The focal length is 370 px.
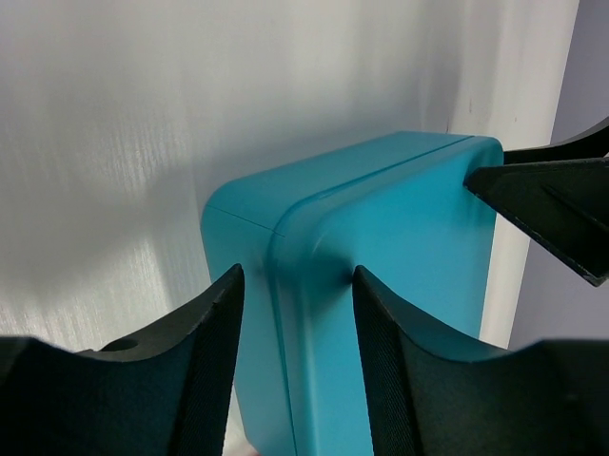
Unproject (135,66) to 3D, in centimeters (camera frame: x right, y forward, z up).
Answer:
(-6.4, 13.9, 6.2)

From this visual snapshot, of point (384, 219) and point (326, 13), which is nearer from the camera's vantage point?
point (384, 219)

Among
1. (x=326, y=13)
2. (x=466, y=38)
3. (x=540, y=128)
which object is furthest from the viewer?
(x=540, y=128)

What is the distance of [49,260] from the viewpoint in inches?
5.34

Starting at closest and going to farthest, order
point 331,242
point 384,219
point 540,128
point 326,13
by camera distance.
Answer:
point 331,242 → point 384,219 → point 326,13 → point 540,128

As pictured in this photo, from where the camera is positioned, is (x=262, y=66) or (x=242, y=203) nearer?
(x=242, y=203)

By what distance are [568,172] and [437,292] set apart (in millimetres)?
90

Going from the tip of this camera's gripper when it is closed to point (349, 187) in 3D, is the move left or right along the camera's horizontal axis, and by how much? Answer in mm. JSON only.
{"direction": "right", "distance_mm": 22}

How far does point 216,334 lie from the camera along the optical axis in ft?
0.321

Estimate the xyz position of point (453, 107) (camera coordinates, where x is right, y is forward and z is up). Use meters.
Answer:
(0.121, 0.305, 0.100)

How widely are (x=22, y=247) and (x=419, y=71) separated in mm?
251

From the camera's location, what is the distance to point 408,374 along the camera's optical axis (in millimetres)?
71

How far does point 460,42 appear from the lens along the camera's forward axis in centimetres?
28.8

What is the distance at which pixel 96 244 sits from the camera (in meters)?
0.145

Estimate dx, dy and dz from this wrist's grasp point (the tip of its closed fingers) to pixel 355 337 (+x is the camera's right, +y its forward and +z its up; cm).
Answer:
(2.5, 1.3, -2.9)

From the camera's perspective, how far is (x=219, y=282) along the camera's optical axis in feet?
0.407

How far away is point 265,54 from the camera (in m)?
0.175

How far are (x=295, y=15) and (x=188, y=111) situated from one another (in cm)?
7.4

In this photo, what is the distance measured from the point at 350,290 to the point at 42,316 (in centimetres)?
11.8

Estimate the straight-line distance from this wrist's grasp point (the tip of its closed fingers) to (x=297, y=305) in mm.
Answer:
18

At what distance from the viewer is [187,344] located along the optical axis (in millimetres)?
76

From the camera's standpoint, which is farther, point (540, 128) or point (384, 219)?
point (540, 128)

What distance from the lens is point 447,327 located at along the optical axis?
88 mm

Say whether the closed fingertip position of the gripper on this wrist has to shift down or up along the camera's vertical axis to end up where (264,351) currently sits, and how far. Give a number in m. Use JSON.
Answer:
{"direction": "down", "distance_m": 0.034}

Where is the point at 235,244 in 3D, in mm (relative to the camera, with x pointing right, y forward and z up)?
(-29, 153, -6)

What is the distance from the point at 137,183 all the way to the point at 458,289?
0.630ft

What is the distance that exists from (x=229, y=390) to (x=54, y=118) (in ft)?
0.356
